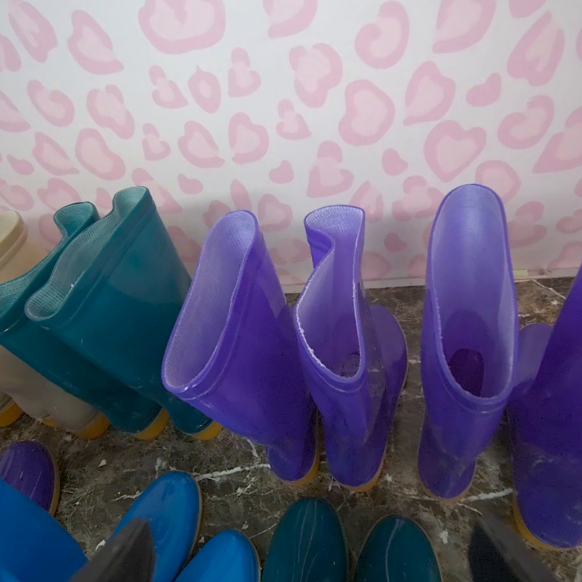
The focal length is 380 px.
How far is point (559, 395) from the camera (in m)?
0.271
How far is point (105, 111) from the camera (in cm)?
50.9
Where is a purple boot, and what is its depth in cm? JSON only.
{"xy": [358, 410], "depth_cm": 25.1}
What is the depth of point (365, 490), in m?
0.433
